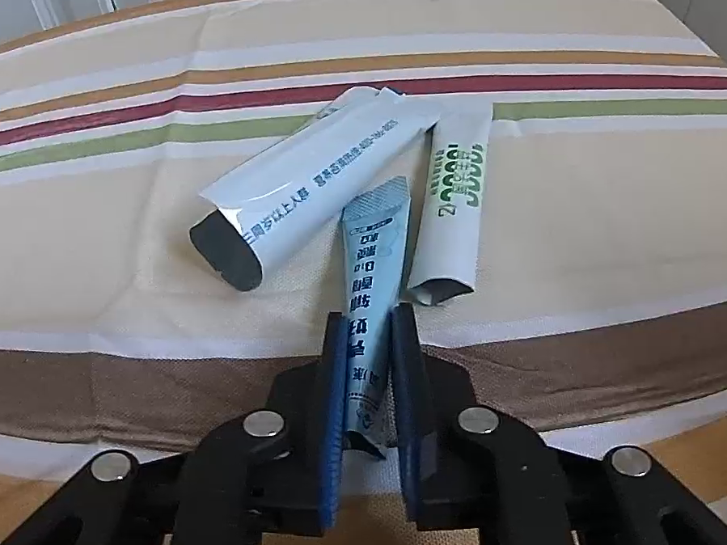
The big white tube at [310, 187] is the target. Which way does the smaller white sachet at [455, 211] have to move in the image to reach it, right or left? left
Considering the location of the blue sachet at [372, 284], what displacement along the camera's left/right, up/down and forward/back would the big white tube at [310, 187] need to reach it? Answer in centimeters. Count right and up and forward as positive. [+1.8, -2.6, -1.4]
Based on the photo, is the smaller white sachet at [455, 211] too wide to grip with fingers that open to 0.7 cm? yes
